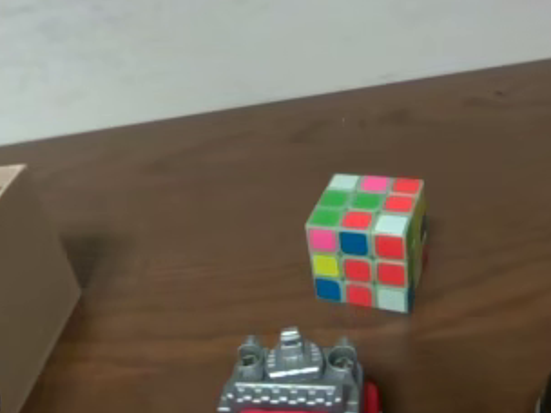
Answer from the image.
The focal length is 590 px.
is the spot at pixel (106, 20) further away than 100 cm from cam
No

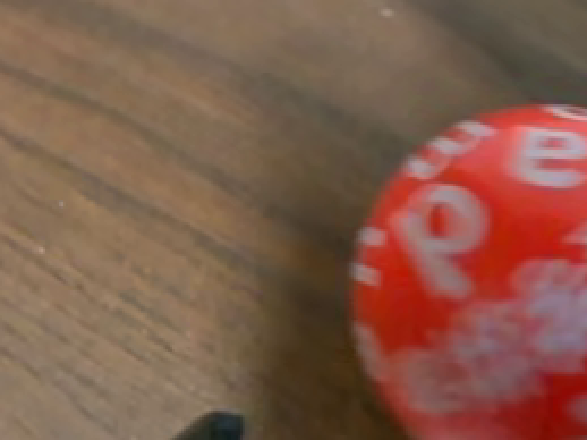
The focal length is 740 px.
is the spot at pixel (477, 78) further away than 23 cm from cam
No

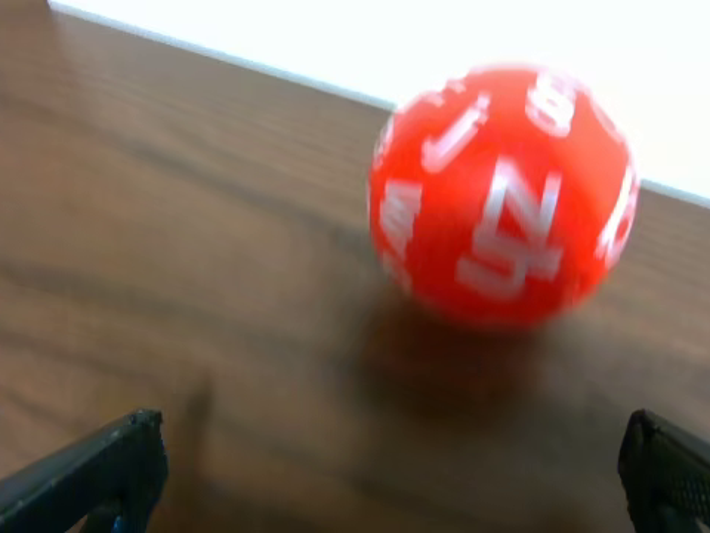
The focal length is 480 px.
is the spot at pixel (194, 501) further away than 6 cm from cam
Yes

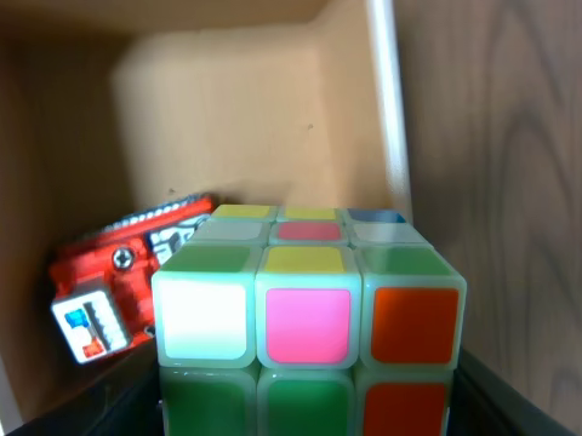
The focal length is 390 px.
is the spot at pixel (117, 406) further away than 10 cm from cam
No

